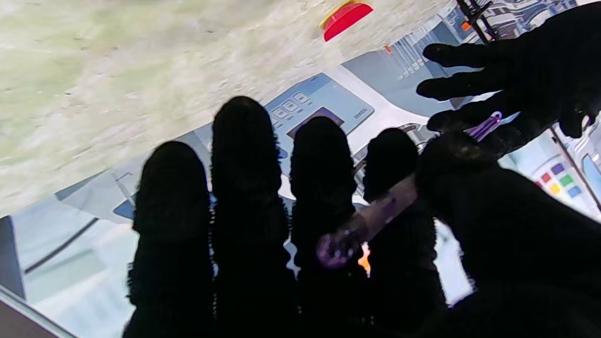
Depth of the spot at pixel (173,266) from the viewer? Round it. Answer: 9 cm
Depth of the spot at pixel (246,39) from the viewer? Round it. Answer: 36 cm
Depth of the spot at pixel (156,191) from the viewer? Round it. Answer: 8 cm
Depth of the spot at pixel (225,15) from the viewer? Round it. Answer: 29 cm
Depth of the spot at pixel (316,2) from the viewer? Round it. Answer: 38 cm
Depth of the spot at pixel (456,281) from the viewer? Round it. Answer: 74 cm
